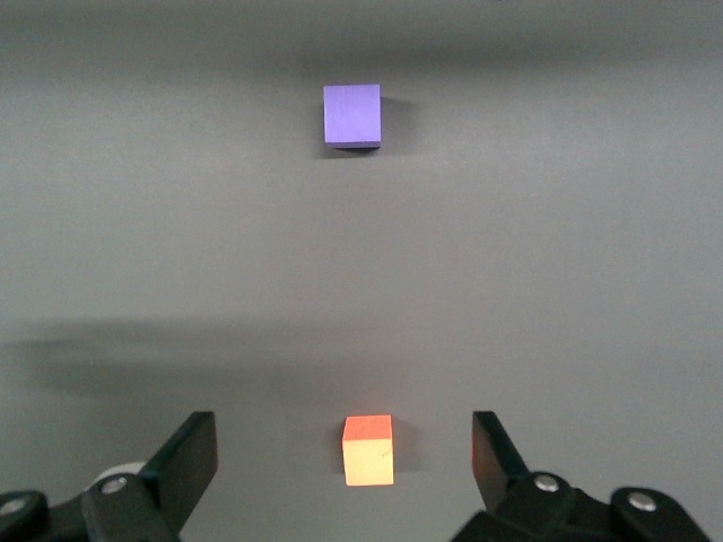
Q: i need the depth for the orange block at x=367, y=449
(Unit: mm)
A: 544
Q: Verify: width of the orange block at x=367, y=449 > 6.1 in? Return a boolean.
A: false
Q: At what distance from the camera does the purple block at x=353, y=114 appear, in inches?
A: 18.8
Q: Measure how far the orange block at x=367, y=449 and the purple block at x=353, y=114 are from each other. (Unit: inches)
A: 15.8
